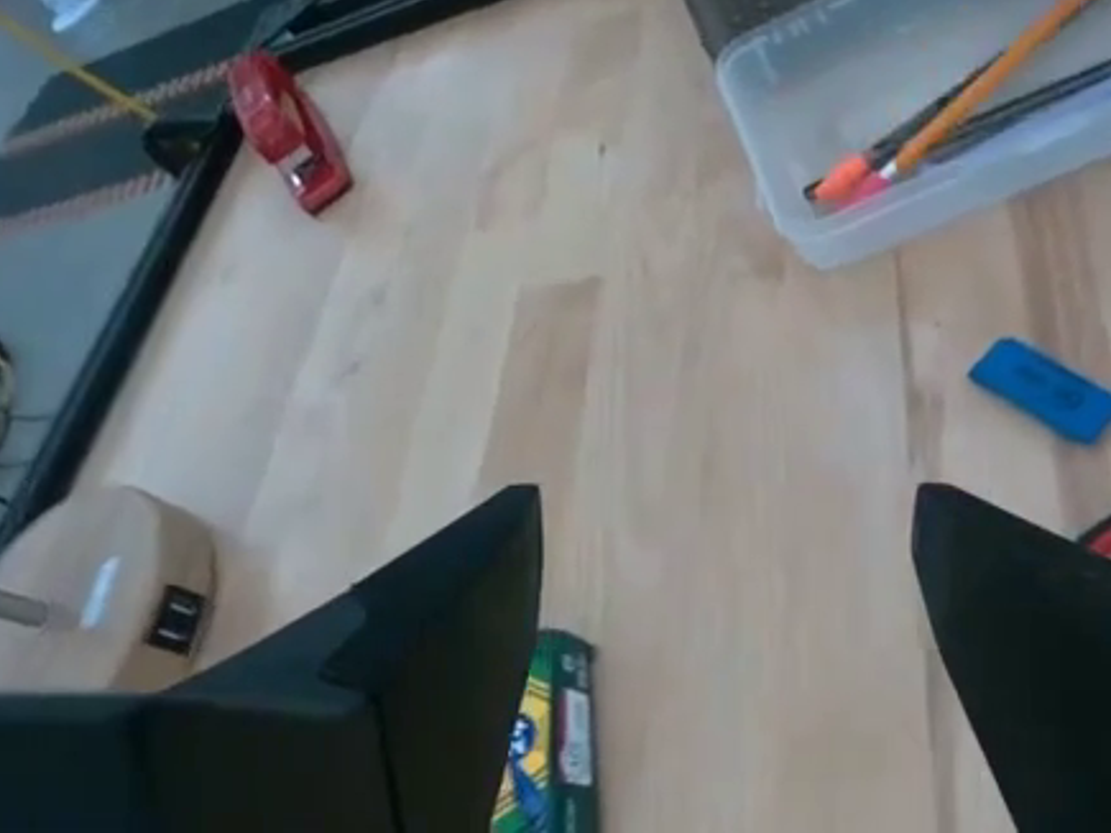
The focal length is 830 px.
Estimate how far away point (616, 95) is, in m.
0.48
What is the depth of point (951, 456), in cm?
29.1
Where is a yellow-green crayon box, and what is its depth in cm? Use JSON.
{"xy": [545, 793], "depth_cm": 26.0}
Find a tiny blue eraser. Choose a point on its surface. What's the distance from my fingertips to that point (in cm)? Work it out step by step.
Where the fingertips would meet: pixel (734, 525), depth ~ 11.0 cm
Tiny blue eraser: pixel (1017, 371), depth ~ 29.2 cm
Ahead = object depth - fingertip depth = 29.2 - 11.0 = 18.2 cm
Right of the fingertips ~ 11.7 cm
Down from the fingertips ~ -2.2 cm
Straight-line distance = sqrt(ahead**2 + right**2 + down**2) = sqrt(18.2**2 + 11.7**2 + (-2.2)**2) = 21.7 cm
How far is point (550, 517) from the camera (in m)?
0.35
